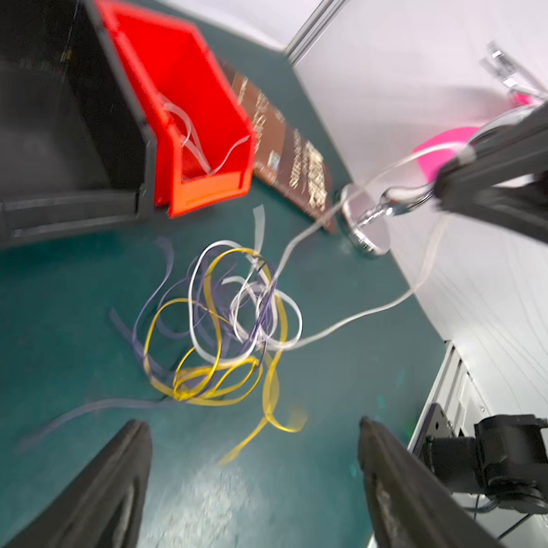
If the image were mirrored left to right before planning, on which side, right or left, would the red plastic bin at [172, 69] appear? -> Right
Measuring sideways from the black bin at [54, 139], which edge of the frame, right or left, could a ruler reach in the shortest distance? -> Left
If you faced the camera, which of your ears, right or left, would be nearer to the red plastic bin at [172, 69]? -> Right
